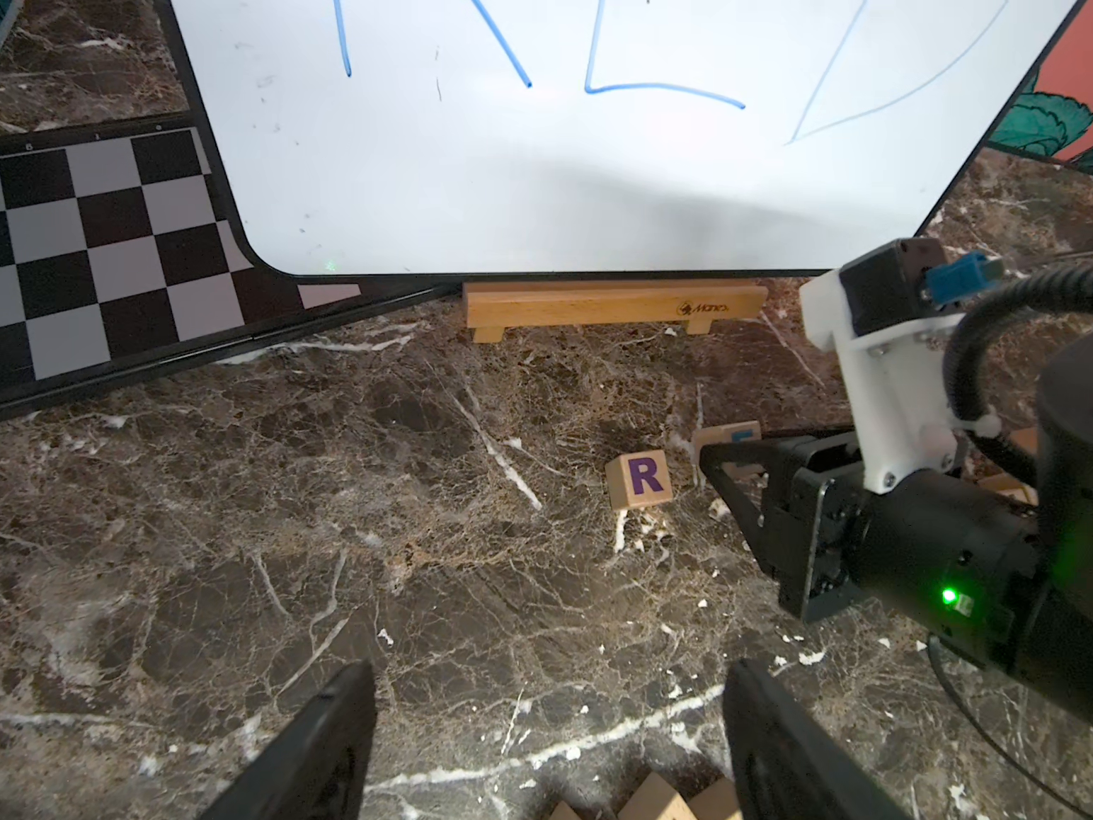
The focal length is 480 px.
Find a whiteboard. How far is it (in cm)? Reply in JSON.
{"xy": [438, 137], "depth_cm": 21.9}
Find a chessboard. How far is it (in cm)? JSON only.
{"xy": [84, 281], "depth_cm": 24.9}
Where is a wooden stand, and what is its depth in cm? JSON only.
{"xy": [580, 302], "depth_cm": 27.3}
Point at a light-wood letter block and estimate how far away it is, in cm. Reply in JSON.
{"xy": [636, 473], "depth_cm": 28.3}
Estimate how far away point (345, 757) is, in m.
0.08
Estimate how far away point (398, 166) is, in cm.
22.3
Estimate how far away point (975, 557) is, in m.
0.16
